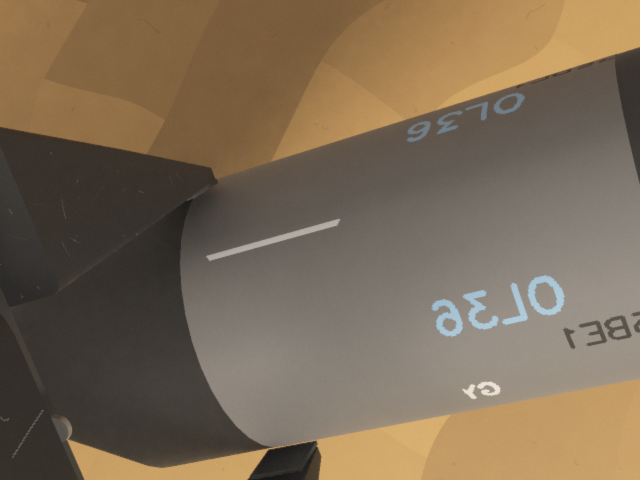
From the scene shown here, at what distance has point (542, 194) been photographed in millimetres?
212

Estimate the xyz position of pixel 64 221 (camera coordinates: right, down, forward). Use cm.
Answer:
(-4.6, -0.3, 18.2)

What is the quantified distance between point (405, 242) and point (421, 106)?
0.504 ft

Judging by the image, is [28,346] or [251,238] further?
[28,346]

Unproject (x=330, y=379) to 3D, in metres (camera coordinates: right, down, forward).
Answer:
(0.002, 0.033, 0.237)

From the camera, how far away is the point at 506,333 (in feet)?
0.72

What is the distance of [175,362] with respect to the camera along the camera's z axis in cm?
24.7

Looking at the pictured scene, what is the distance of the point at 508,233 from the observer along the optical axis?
21.4cm

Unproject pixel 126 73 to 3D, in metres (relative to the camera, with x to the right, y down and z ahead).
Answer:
(-0.071, -0.061, 0.369)

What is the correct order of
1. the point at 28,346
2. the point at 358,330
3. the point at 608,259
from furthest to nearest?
the point at 28,346 > the point at 358,330 > the point at 608,259

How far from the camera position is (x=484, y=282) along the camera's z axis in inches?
8.53

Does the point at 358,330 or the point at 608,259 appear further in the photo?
the point at 358,330

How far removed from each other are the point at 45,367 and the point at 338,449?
4.97 inches

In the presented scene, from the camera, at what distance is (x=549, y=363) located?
0.22m

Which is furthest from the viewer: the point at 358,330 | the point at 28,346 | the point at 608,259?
the point at 28,346

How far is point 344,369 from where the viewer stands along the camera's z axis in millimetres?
235

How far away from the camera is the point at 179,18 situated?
0.37 m

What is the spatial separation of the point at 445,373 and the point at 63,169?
98 millimetres

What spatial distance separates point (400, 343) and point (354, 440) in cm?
13.9

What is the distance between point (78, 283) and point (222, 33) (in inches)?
5.58

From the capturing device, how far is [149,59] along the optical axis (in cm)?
36.9

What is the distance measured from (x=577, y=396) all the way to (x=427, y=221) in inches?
6.47
